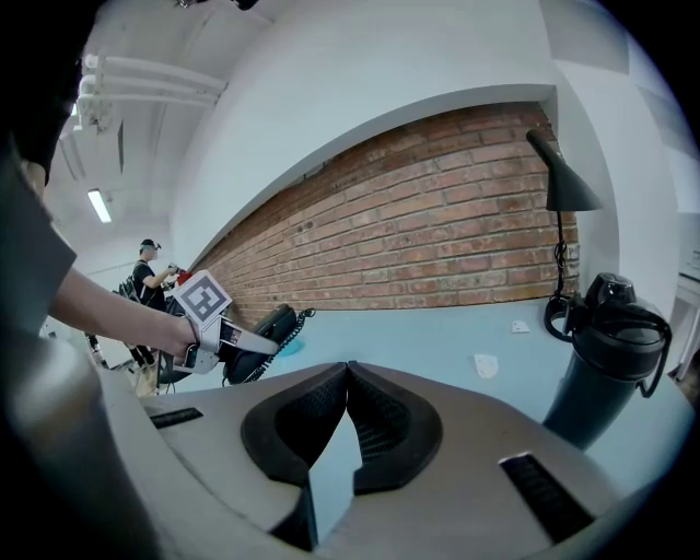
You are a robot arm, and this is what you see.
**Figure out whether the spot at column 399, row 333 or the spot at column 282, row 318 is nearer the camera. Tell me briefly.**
The closer one is the spot at column 282, row 318.

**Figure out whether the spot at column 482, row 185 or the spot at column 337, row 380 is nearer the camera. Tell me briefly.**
The closer one is the spot at column 337, row 380.

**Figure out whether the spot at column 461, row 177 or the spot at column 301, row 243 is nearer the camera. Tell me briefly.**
The closer one is the spot at column 461, row 177.

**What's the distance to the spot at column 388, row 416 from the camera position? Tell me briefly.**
Somewhere near 2.5in.

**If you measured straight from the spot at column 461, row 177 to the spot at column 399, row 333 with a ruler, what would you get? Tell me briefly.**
Close to 20.9in.

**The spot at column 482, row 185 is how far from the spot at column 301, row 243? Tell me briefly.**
roughly 31.3in

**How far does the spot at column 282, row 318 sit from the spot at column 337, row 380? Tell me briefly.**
That's roughly 10.1in.

